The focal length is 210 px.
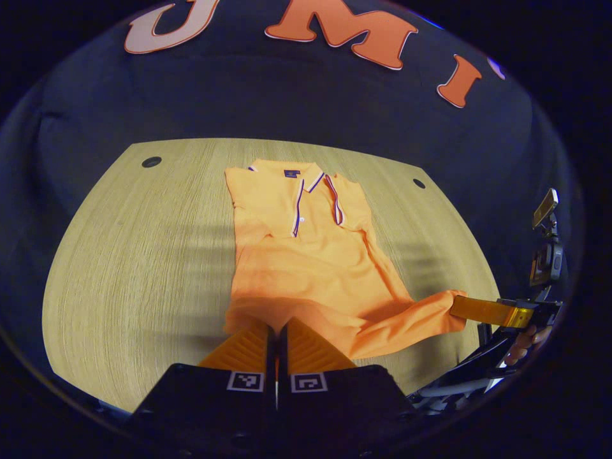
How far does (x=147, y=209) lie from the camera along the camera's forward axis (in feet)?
1.01

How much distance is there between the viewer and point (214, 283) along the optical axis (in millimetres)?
259

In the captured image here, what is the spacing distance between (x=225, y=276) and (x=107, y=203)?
0.35 metres

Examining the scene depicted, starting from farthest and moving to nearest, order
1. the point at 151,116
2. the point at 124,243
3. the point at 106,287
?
the point at 151,116 → the point at 124,243 → the point at 106,287

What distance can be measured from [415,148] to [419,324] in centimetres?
69.1

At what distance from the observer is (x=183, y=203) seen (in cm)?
34.2

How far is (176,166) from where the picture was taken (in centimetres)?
41.3

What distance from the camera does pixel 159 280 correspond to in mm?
232

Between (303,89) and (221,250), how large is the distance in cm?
50.3

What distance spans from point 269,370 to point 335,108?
0.63m

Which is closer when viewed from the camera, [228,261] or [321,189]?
[228,261]

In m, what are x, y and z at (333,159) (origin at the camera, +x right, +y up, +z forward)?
(0.089, 0.238, 0.581)

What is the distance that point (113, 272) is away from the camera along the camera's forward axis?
207 millimetres

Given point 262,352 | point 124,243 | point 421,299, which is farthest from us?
point 421,299

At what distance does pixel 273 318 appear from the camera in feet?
0.47

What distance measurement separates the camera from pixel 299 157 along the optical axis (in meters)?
0.54

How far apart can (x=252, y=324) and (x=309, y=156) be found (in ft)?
1.77

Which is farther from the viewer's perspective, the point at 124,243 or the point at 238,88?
the point at 238,88

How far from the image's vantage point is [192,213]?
1.087 ft

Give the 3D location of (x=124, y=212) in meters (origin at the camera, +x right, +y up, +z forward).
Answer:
(-0.355, 0.042, 0.285)

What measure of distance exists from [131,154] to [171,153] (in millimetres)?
161

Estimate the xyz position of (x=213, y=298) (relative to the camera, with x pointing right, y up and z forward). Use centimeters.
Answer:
(-12.5, -10.9, 24.4)

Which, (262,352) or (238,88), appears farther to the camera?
(238,88)
